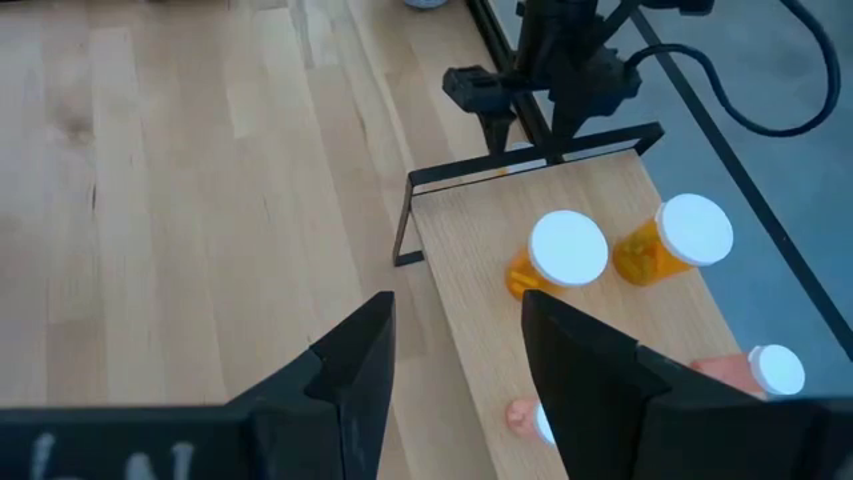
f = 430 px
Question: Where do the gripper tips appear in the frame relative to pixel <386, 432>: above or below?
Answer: above

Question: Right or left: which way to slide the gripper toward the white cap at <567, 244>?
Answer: right

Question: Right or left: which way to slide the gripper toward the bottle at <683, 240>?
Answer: right

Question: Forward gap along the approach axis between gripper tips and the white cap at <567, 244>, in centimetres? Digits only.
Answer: 13.4

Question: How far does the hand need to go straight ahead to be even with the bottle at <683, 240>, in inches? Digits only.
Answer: 5.8

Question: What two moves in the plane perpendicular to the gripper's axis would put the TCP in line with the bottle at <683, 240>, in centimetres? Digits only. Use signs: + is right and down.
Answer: 14.7, 3.8

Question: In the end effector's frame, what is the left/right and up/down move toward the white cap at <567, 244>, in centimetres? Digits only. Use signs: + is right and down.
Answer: 7.1, 3.5

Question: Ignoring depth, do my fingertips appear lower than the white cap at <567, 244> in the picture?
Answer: yes

